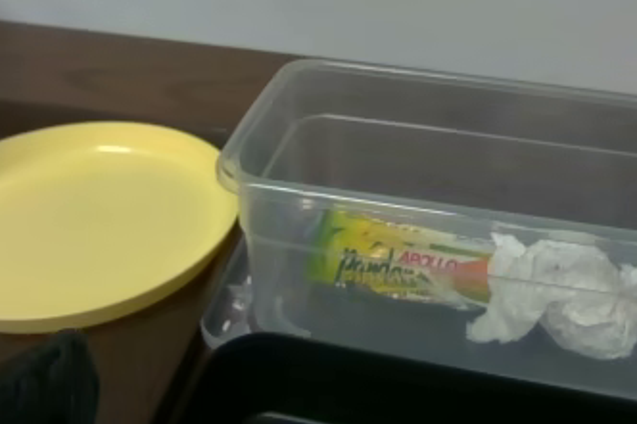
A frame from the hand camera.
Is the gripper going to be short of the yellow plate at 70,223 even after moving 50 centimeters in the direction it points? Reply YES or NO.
NO.
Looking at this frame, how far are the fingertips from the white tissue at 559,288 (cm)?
18.2 centimeters.
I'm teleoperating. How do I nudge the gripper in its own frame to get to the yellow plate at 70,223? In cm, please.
Left: 19.0 centimeters, down: 11.8 centimeters, forward: 24.2 centimeters.
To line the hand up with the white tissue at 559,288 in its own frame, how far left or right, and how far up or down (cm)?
Right: 7.0 centimeters, down: 8.8 centimeters.
